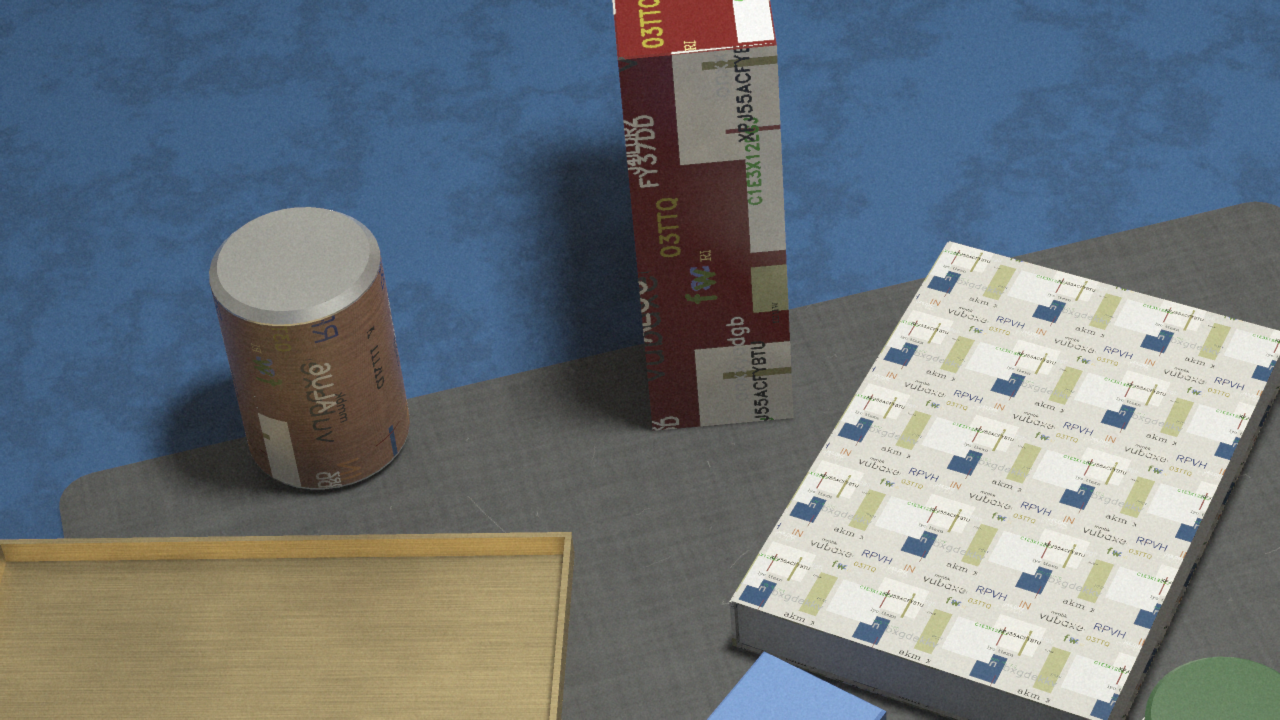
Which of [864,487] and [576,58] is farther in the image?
[576,58]

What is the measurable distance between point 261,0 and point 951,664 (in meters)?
0.61

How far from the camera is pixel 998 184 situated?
4.561 ft

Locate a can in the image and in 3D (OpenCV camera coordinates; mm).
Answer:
[311,346], at (-139, -6, 1207)

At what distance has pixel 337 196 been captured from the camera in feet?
4.65

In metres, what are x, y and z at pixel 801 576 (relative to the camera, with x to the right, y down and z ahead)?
(0.067, 0.090, 1.178)

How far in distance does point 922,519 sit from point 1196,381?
0.475 feet

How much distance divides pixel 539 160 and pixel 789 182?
0.13 meters

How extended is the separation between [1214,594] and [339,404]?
0.38m

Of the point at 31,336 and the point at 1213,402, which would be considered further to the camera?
the point at 31,336

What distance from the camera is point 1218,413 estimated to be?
1.23 meters

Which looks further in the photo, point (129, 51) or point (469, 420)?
point (129, 51)

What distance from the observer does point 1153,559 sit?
117.2cm

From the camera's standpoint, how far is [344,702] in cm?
118.1

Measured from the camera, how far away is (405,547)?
1233 millimetres

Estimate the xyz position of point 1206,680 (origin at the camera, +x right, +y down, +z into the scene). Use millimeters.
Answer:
(204, 115, 1022)

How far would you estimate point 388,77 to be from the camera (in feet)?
4.87

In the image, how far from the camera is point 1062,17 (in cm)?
148.0
